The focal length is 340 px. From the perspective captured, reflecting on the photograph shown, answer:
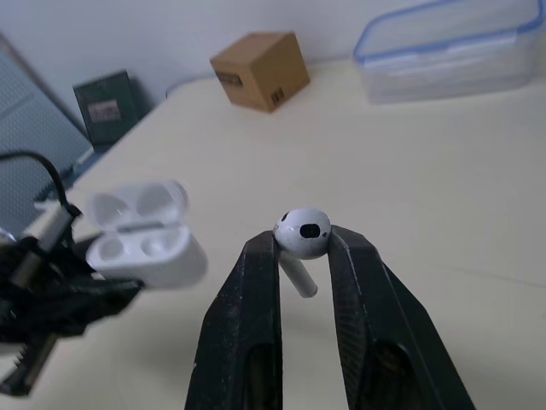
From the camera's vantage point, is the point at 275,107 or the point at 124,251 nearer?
the point at 124,251

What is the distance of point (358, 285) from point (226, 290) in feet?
0.09

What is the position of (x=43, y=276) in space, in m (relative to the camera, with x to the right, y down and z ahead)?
(-0.136, 0.041, 0.190)

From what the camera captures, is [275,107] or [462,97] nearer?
[462,97]

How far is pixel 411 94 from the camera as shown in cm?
44.0

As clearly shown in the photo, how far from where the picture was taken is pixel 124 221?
15.7 centimetres

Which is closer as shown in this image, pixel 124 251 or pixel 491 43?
pixel 124 251

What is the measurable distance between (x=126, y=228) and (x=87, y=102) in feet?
3.66

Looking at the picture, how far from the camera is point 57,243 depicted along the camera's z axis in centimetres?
19.5

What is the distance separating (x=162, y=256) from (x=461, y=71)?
0.42m

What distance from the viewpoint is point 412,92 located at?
0.44 m

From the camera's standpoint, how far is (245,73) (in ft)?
1.80

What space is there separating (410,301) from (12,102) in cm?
148.9

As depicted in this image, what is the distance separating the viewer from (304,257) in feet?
0.31

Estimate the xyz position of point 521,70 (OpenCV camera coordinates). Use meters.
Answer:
(0.282, -0.155, 0.372)

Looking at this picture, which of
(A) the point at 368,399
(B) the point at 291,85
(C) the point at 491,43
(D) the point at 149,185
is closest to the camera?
(A) the point at 368,399

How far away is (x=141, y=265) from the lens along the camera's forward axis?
14.4cm

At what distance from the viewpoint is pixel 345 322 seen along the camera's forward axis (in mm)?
72

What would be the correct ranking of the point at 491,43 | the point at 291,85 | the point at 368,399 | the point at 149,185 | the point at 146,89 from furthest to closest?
the point at 146,89
the point at 291,85
the point at 491,43
the point at 149,185
the point at 368,399

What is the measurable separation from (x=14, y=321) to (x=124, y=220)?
0.292ft

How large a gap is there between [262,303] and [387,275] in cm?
2.8

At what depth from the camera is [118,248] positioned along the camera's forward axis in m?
0.15

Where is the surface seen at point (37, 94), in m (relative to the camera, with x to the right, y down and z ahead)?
(-0.873, -0.411, 1.192)
